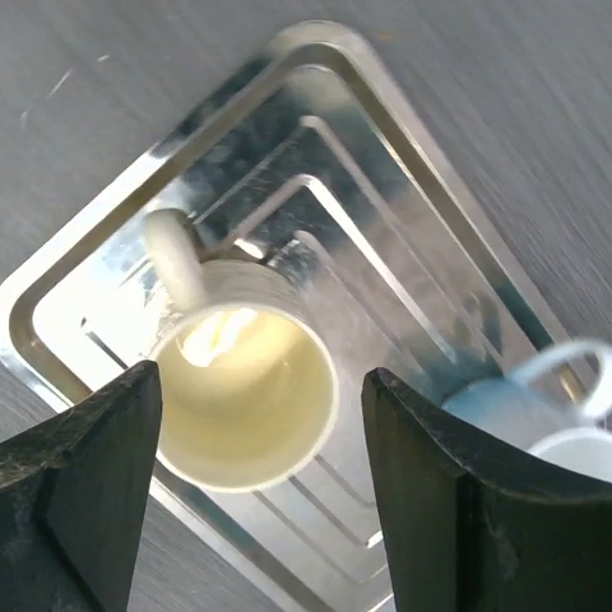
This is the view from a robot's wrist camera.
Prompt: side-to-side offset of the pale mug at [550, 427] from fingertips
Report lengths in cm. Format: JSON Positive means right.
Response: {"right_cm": 14.8}

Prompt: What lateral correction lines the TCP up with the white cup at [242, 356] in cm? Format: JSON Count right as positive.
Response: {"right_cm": -1.3}

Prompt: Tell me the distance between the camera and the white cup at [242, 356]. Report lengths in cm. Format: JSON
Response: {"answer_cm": 31.9}

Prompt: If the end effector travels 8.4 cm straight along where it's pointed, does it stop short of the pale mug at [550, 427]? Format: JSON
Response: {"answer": false}

